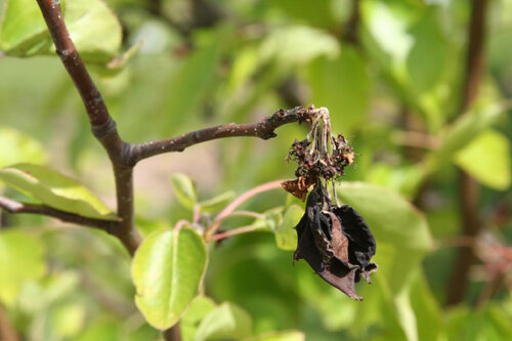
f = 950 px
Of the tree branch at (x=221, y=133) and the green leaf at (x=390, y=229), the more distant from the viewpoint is the green leaf.
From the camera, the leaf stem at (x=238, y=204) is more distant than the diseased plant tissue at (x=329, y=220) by 3 inches.
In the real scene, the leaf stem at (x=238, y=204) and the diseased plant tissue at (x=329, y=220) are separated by 4 inches, point to point.
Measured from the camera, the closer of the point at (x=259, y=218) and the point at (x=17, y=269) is the point at (x=259, y=218).
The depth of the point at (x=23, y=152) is 24 inches.
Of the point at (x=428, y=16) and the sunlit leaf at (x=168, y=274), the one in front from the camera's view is the sunlit leaf at (x=168, y=274).
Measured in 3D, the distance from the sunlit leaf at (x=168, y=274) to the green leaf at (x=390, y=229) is 5 inches.
